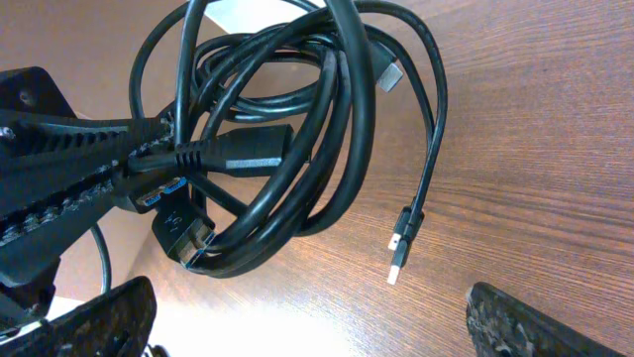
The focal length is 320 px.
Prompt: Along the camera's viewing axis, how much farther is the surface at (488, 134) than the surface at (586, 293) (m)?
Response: 0.096 m.

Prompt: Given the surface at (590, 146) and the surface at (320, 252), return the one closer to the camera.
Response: The surface at (590, 146).

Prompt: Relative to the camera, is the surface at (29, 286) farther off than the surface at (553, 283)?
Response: No.

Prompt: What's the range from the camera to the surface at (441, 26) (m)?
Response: 0.410 m.

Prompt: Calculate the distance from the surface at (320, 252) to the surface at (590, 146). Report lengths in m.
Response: 0.270 m.

